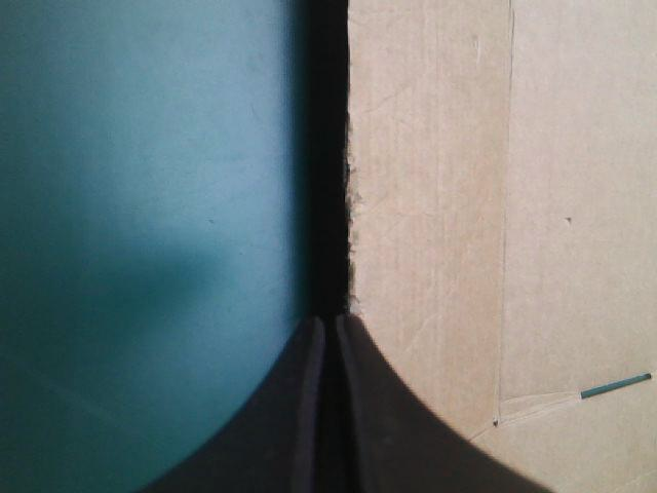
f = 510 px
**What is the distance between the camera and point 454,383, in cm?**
Around 21.3 centimeters.

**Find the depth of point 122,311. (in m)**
The depth is 0.159 meters.

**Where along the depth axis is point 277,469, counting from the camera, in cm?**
Approximately 6.2 centimeters.

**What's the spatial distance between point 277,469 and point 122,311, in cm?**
Straight line: 11.2 centimeters.

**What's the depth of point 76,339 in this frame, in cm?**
The camera is 15.3 centimeters from point 76,339.

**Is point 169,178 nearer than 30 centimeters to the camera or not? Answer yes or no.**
yes

